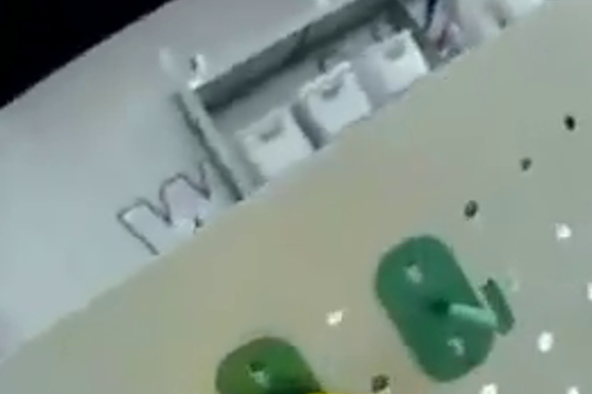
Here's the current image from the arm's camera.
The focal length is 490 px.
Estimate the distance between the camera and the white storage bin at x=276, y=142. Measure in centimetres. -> The camera is 207.7 cm from the white storage bin at x=276, y=142.
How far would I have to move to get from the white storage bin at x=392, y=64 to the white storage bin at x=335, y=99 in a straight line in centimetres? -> 32.8 cm
